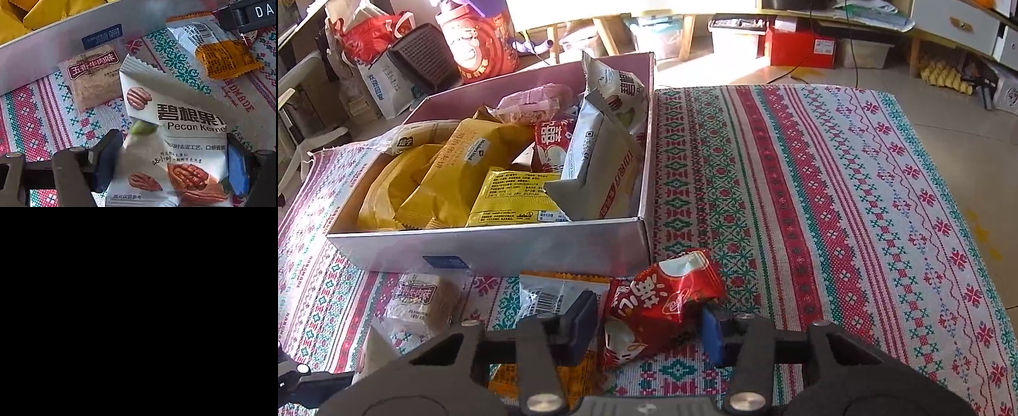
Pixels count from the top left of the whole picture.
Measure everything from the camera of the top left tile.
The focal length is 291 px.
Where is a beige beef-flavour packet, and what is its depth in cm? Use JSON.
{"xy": [94, 76], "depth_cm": 18.9}
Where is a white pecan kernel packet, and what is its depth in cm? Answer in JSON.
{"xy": [175, 147], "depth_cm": 13.1}
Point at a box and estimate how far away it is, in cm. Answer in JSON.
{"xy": [87, 41], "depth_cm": 21.1}
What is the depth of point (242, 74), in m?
0.219
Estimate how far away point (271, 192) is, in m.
0.074
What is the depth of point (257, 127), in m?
0.192
